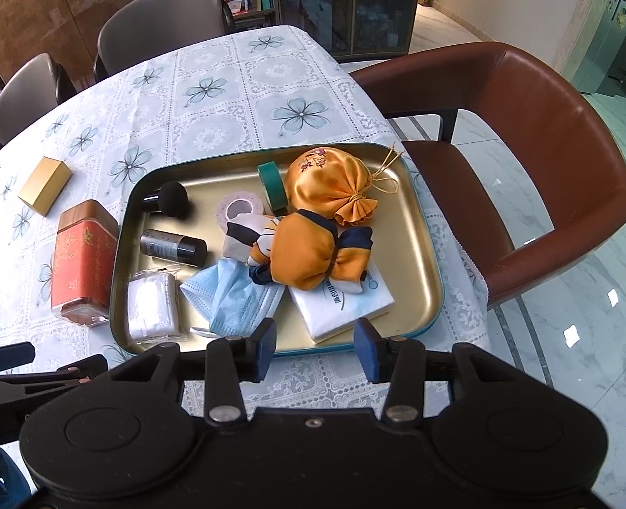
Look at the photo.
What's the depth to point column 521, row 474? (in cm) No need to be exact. 3 cm.
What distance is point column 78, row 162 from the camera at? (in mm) 380 mm.
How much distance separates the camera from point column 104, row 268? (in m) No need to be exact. 0.26 m.
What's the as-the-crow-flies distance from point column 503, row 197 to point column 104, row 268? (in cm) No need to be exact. 157 cm.
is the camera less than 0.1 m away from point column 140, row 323 No.
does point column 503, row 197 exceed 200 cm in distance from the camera No.
